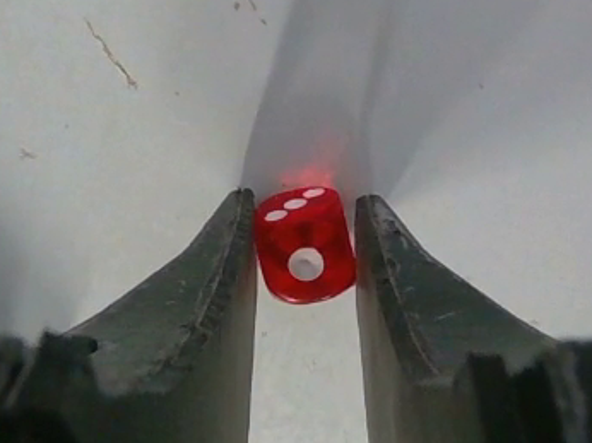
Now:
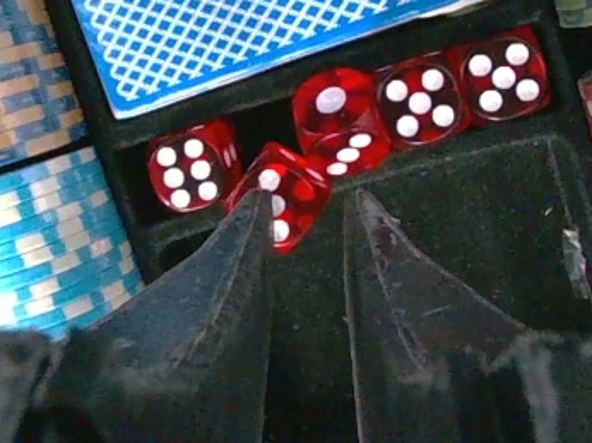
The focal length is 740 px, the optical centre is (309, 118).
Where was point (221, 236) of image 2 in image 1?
on the gripper
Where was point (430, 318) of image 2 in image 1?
on the gripper
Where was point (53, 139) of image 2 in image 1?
out of view
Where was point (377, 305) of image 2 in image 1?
on the gripper
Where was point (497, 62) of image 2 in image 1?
out of view
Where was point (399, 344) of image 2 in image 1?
on the gripper
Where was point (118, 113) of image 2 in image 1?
out of view
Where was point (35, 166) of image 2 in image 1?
out of view
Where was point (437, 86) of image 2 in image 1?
out of view
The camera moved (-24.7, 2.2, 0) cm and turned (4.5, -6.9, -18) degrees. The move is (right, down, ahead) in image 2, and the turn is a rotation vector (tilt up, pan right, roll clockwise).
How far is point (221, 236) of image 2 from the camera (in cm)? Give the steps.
In image 1: it moves with the camera, so can't triangulate
Depth by eye ≈ 11.5 cm
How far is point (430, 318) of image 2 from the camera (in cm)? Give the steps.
In image 1: it moves with the camera, so can't triangulate
Depth by eye ≈ 8.3 cm
